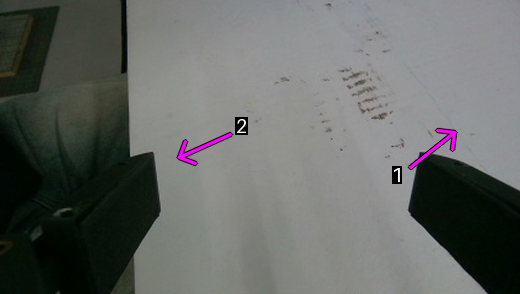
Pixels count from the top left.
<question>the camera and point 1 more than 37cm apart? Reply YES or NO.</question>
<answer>NO</answer>
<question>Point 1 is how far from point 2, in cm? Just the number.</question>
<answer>25.9</answer>
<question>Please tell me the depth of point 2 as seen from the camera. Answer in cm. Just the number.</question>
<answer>24.3</answer>
